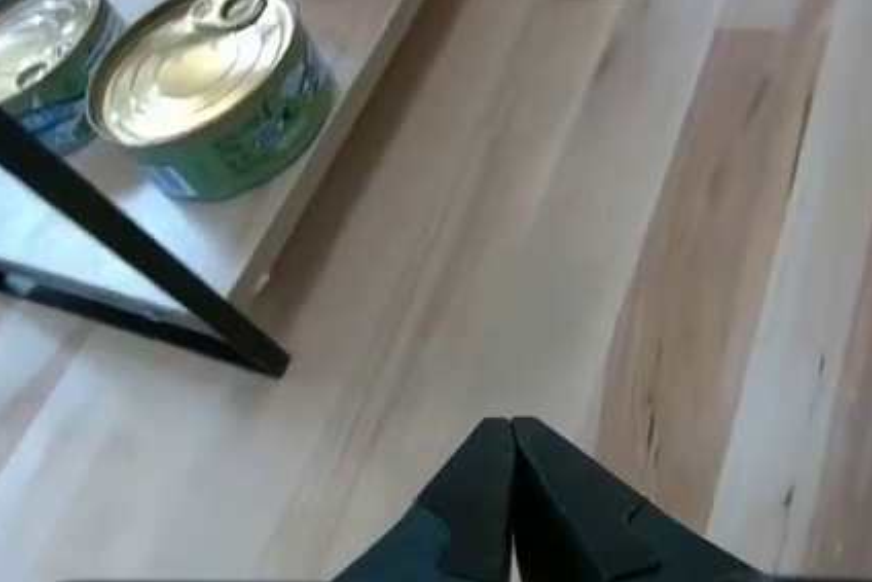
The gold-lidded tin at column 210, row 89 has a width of 74 millimeters.
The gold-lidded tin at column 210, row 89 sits 228 millimeters from the camera.
